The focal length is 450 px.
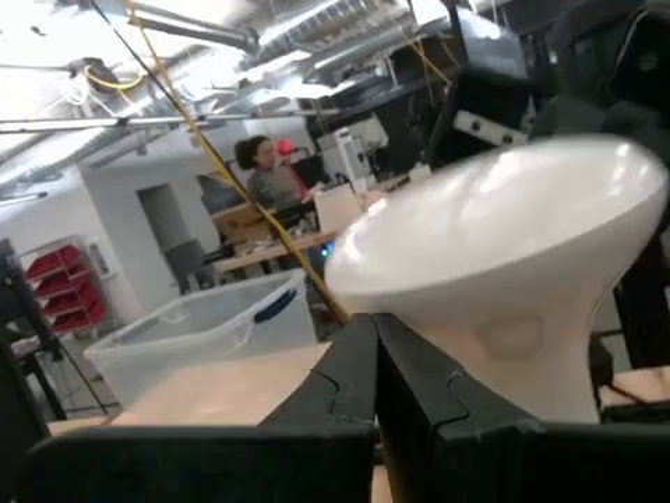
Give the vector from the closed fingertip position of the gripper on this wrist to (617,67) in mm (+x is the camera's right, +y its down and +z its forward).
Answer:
(126, -109, 107)

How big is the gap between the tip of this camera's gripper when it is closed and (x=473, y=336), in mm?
26

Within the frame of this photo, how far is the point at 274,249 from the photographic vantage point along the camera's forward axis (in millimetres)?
2533

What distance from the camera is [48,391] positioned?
2.332 m

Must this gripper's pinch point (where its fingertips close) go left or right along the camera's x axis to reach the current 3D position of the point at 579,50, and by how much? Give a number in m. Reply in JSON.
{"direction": "right", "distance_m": 0.129}

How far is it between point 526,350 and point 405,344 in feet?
0.168

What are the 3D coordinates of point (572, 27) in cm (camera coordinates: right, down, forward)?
(14.0, -13.2, 26.4)

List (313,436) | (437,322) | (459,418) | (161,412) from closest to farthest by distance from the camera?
(313,436) < (459,418) < (437,322) < (161,412)

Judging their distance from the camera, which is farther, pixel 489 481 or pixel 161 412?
pixel 161 412

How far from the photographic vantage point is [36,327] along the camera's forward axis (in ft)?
7.075

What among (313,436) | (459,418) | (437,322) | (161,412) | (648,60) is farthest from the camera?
(161,412)

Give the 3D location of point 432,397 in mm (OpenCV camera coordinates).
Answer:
(14, 21, 66)

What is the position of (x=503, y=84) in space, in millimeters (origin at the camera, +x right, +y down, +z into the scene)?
(90, -89, 240)

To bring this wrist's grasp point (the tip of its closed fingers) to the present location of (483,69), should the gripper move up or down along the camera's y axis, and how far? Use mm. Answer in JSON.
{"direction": "up", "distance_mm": 118}

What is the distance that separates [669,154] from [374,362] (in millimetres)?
208

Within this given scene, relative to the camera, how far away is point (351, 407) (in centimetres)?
6.2

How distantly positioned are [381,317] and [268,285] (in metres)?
0.947

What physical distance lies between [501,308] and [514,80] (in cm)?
17.2

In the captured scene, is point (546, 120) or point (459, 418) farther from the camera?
point (546, 120)

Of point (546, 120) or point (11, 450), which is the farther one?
point (11, 450)

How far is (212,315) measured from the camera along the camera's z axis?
3.607 ft

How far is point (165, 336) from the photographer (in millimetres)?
1051

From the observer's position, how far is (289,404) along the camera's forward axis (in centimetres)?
6.3

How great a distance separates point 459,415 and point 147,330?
1.102m

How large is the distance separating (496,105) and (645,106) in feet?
0.228

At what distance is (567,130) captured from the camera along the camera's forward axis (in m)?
0.215

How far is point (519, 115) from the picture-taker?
0.800ft
